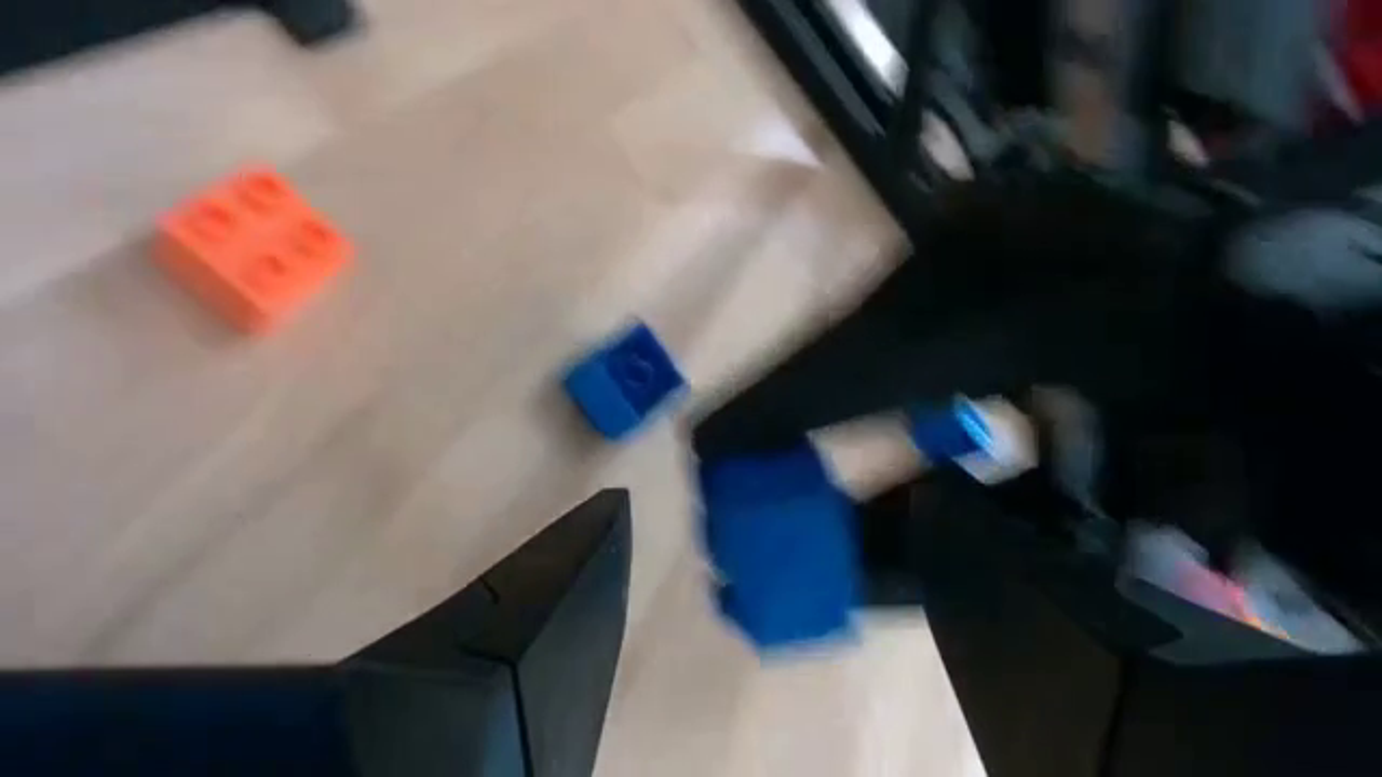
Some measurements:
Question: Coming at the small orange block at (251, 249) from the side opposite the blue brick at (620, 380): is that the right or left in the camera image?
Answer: left

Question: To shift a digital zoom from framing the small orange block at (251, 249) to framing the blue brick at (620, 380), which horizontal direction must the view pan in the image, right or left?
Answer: right

